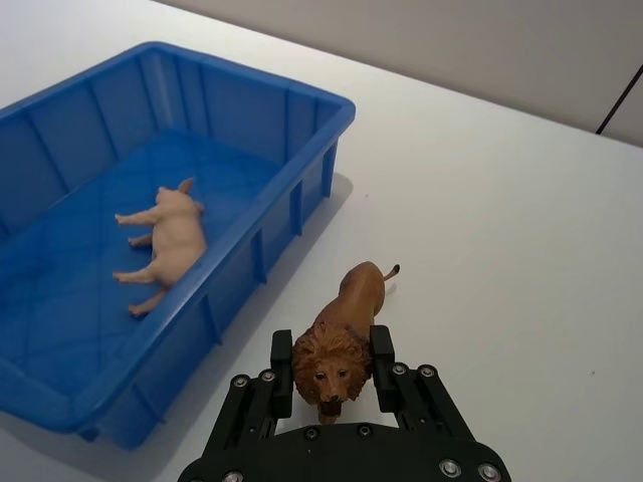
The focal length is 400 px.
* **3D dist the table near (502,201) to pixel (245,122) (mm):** 219
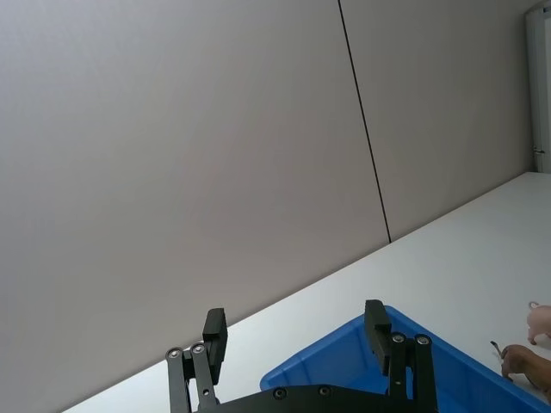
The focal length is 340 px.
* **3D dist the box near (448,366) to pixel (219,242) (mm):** 361
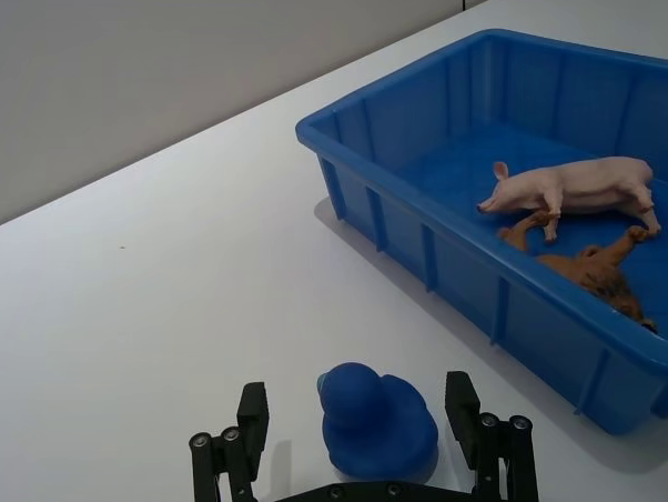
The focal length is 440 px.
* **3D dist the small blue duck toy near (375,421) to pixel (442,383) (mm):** 58
